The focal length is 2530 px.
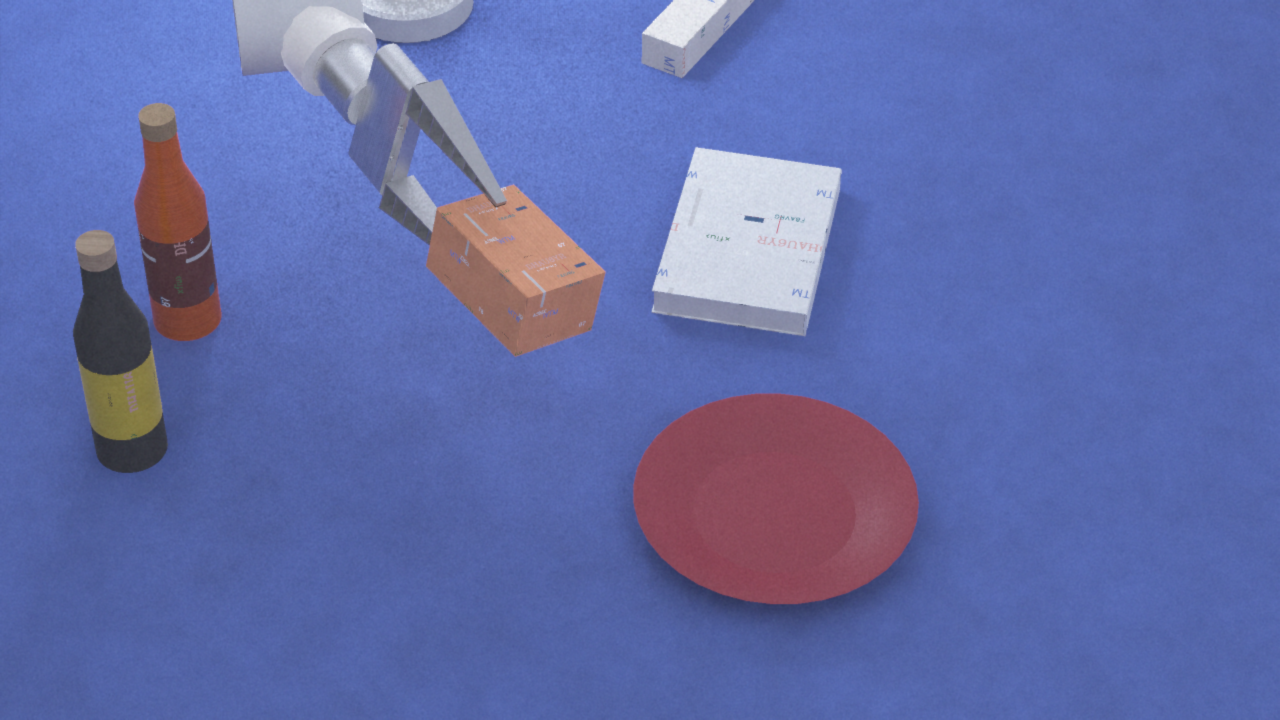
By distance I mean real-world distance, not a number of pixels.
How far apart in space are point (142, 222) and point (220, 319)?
0.140 meters

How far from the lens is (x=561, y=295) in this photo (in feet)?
6.635

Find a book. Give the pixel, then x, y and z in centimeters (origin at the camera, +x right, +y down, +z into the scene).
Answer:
[747, 241], at (9.7, -10.7, 229.3)

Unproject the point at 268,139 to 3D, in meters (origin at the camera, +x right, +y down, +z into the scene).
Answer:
(-0.356, -0.211, 2.429)

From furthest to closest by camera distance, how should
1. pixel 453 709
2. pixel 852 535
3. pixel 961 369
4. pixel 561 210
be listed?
1. pixel 561 210
2. pixel 961 369
3. pixel 852 535
4. pixel 453 709

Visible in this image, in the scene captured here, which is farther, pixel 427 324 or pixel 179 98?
pixel 179 98

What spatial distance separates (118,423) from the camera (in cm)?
207.3

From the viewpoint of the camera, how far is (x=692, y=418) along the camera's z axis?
7.017 ft

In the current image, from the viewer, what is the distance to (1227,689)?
1.968m

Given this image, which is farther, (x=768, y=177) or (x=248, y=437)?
(x=768, y=177)

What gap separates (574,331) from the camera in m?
2.066

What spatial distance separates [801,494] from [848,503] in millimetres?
40

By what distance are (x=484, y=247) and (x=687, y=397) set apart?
10.15 inches

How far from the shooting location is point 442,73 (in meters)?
2.506

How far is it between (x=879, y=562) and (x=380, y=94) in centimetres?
57.2

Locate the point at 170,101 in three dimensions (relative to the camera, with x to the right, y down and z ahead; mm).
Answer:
(-458, -252, 2468)

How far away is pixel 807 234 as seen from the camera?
2.301 m

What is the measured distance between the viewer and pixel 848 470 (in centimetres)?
211.9
